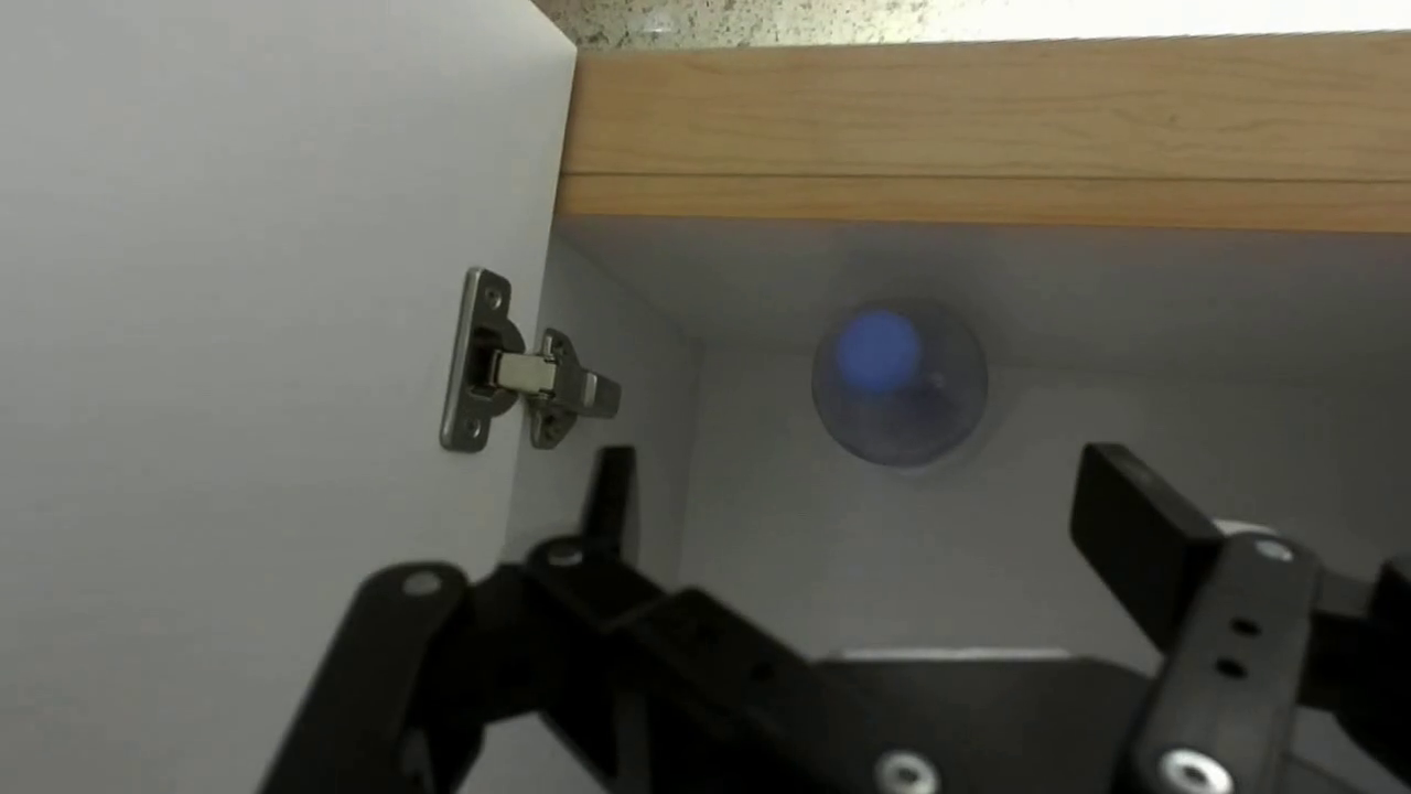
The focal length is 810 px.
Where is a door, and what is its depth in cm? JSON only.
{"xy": [244, 277], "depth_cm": 19.0}
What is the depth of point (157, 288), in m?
0.171
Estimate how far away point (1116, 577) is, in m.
0.145
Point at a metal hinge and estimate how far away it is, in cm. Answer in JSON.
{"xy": [523, 375], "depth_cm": 29.1}
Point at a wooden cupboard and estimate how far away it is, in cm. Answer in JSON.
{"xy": [981, 128], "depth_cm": 28.2}
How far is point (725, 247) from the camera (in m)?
0.336
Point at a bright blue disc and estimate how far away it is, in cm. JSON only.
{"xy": [878, 350], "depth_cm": 29.7}
